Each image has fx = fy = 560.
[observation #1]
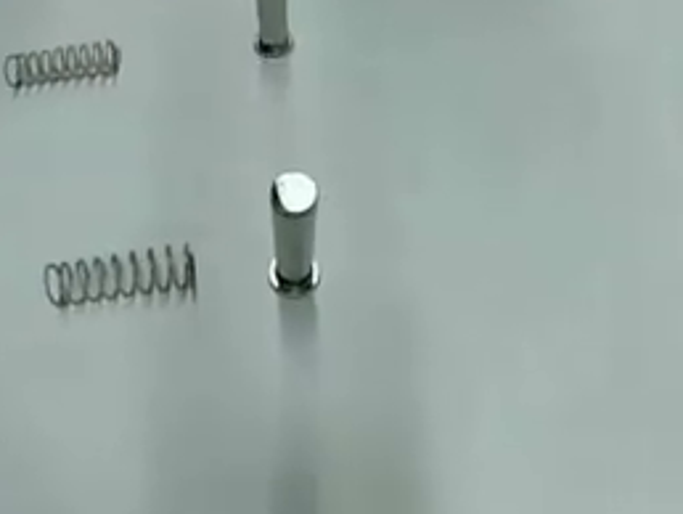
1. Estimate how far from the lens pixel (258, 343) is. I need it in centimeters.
18.2 centimetres
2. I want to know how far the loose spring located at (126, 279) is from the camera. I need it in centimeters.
18.7 centimetres
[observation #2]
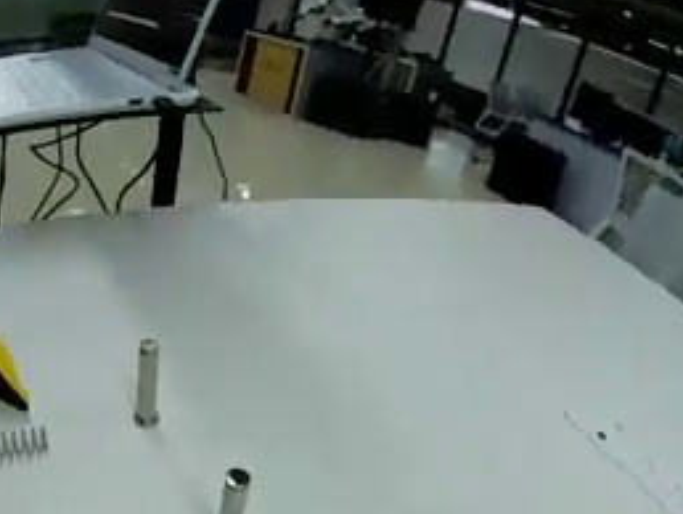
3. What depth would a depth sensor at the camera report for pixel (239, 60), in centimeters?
571.9 centimetres
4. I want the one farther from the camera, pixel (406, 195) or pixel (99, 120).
pixel (406, 195)
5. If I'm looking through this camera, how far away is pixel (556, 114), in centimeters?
550.5 centimetres
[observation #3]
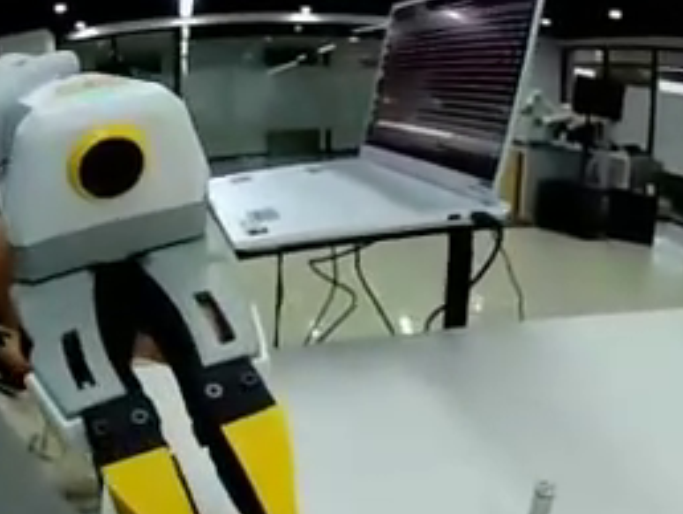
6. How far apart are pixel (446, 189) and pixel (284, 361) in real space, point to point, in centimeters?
24.8 centimetres
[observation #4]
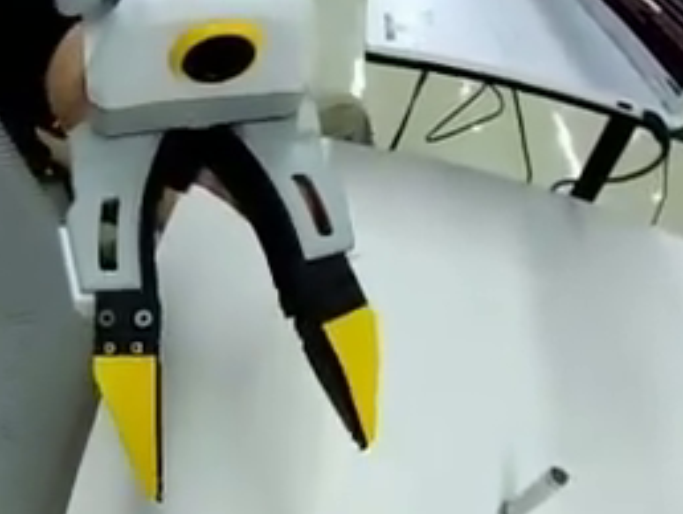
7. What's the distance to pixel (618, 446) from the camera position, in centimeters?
33.7 centimetres
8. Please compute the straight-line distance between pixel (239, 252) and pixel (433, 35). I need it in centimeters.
22.1 centimetres
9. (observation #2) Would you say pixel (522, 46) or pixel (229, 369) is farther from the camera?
pixel (522, 46)
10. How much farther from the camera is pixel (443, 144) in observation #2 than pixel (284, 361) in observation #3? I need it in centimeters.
515.0 centimetres
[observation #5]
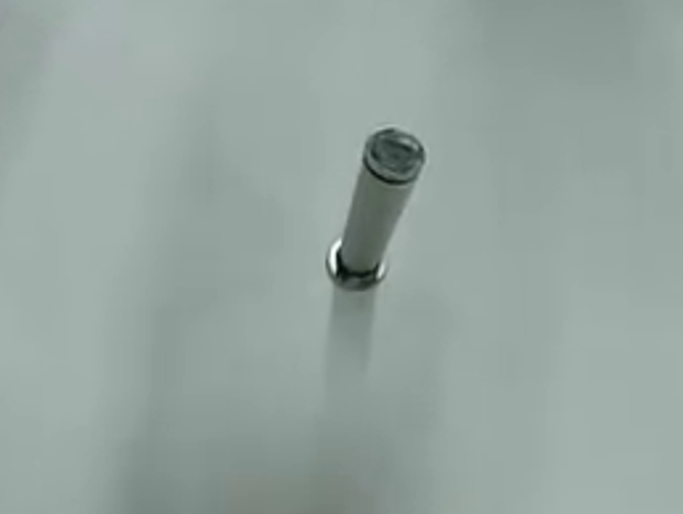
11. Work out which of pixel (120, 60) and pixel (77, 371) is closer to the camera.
pixel (77, 371)
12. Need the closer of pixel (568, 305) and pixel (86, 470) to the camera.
pixel (86, 470)
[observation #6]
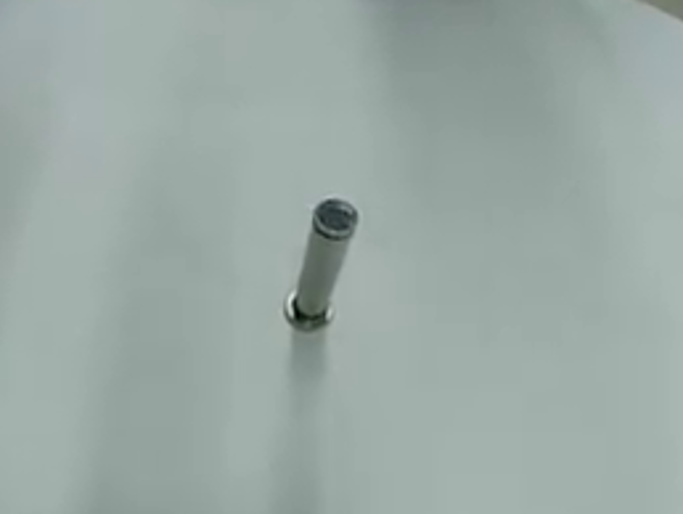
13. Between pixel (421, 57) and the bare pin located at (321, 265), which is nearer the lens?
the bare pin located at (321, 265)
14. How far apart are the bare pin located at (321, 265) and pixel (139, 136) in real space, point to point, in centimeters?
11.9 centimetres
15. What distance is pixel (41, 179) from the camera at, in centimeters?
21.1 centimetres
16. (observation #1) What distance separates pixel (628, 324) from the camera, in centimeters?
19.7 centimetres
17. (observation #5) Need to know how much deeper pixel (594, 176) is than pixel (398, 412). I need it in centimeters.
4.2 centimetres
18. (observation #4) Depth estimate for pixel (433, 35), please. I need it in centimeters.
40.5 centimetres
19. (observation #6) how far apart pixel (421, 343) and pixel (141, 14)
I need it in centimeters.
22.8 centimetres
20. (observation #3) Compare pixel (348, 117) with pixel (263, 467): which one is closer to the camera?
pixel (263, 467)
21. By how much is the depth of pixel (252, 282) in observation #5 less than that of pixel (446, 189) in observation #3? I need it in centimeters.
43.4 centimetres
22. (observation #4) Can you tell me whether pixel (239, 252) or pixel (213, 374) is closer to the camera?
pixel (213, 374)
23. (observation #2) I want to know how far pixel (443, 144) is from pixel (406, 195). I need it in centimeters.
206.9 centimetres
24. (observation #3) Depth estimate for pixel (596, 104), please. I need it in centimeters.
474.1 centimetres
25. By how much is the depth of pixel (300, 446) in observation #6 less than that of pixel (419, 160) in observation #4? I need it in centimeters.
35.1 centimetres
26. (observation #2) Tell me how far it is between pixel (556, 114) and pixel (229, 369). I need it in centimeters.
585.5 centimetres
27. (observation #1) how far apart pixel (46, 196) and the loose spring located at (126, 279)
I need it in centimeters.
5.2 centimetres
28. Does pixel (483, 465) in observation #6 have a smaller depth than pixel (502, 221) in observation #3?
yep
